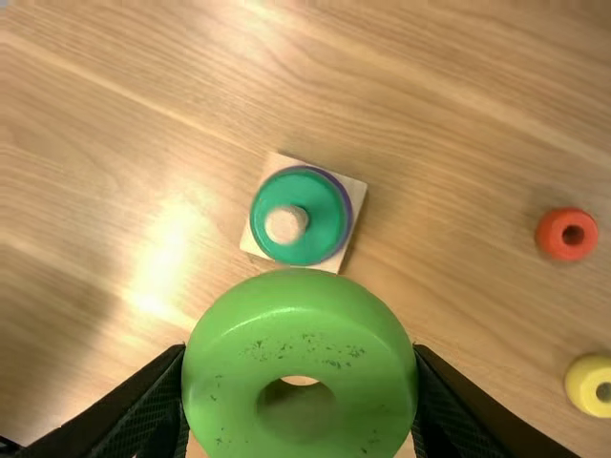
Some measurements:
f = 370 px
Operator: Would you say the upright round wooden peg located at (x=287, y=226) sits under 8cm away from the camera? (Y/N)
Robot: N.
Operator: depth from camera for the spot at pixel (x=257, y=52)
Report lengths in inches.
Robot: I'd estimate 12.2in.
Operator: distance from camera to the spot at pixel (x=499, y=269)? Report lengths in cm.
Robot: It's roughly 31.3cm from the lens.
